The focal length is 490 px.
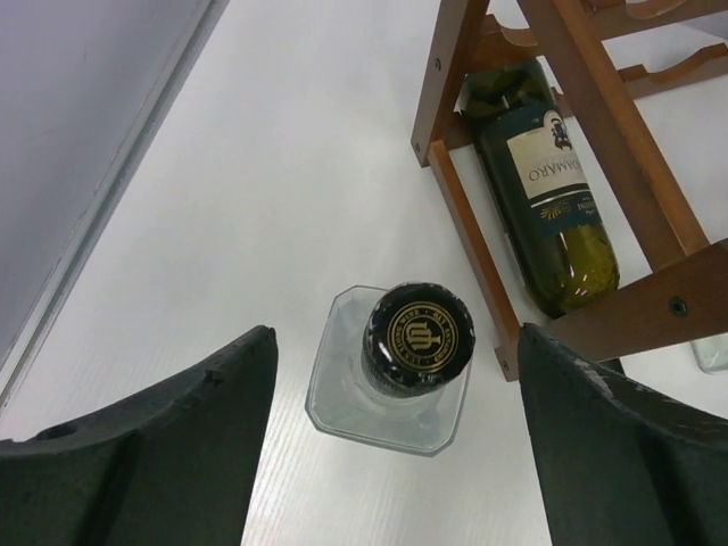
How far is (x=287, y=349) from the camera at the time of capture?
1.315ft

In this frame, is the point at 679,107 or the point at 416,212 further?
the point at 679,107

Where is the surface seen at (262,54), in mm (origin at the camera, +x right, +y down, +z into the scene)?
(-97, -211, 482)

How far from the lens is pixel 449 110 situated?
14.66 inches

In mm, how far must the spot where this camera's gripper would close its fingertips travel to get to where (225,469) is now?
62

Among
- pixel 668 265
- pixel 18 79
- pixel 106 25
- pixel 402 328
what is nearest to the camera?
pixel 402 328

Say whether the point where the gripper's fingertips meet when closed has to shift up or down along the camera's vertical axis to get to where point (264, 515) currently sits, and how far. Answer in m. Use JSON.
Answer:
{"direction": "down", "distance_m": 0.160}

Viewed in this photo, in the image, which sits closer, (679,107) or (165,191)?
(165,191)

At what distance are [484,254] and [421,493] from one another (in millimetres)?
192

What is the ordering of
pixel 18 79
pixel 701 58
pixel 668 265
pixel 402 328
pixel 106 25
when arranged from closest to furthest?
pixel 402 328
pixel 668 265
pixel 18 79
pixel 106 25
pixel 701 58

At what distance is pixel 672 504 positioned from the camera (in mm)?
62

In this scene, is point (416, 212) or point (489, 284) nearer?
point (489, 284)

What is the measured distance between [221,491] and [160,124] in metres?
0.45

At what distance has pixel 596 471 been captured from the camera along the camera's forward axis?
87mm

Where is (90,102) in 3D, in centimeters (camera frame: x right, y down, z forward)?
(-23.3, -14.6, 43.8)

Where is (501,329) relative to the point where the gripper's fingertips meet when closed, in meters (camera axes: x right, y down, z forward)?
(0.099, 0.025, 0.233)

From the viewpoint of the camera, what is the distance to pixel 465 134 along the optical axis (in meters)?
0.43

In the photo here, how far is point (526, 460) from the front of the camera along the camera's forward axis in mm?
380

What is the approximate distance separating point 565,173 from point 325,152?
0.21m

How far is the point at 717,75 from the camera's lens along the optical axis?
0.49 m

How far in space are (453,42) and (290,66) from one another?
22.2cm

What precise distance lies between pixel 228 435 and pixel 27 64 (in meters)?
0.38

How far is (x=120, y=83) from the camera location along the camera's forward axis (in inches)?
18.32

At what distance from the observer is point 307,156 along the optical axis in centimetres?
45.2

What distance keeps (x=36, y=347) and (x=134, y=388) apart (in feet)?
0.29

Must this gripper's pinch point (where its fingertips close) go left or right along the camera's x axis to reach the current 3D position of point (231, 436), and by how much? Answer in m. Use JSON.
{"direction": "left", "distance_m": 0.038}

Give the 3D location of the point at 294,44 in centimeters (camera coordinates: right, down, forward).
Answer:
(-6.7, -22.3, 48.7)
